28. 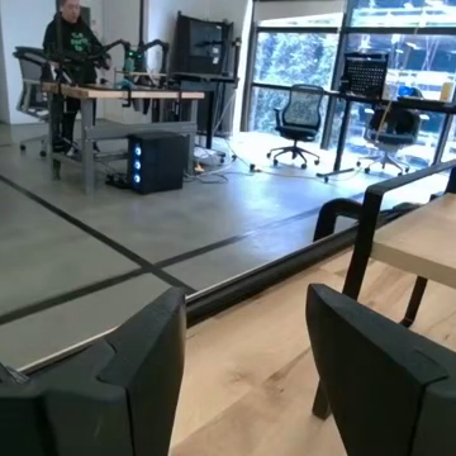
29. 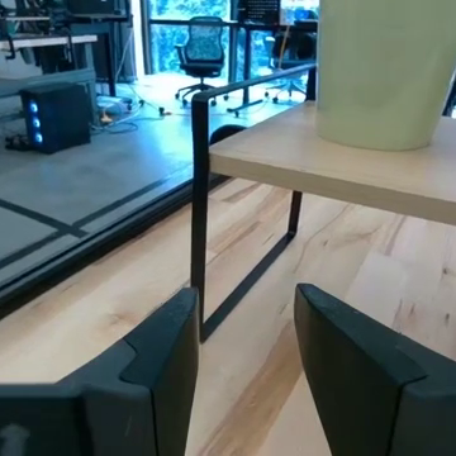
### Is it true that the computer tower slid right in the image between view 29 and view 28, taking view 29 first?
Yes

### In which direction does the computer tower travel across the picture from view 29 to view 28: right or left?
Right

